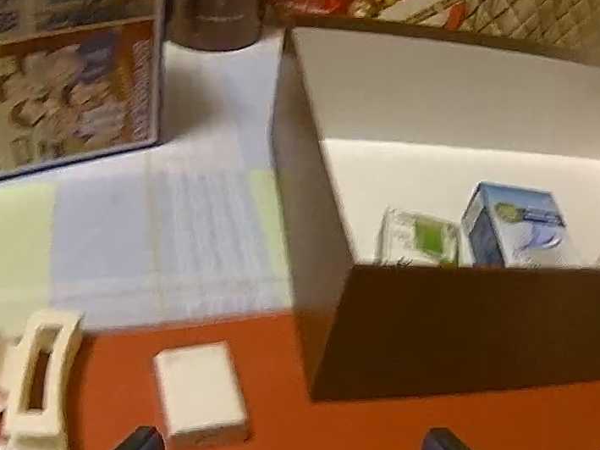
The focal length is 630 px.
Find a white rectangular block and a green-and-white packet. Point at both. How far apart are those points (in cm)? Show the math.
White rectangular block: at (200, 397), depth ≈ 32.7 cm
Green-and-white packet: at (418, 237), depth ≈ 41.3 cm
Difference in the image plane ≈ 16.0 cm
Depth difference = 41.3 - 32.7 = 8.6 cm
Total distance = √(difference in the image plane² + depth difference²) = √(16.0² + 8.6²) = 18.2 cm
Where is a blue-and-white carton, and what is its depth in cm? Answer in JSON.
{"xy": [515, 227], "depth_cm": 42.2}
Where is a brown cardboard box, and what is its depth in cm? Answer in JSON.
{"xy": [558, 333], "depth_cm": 33.6}
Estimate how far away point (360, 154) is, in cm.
51.1
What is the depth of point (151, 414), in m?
0.342
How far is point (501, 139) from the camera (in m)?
0.535
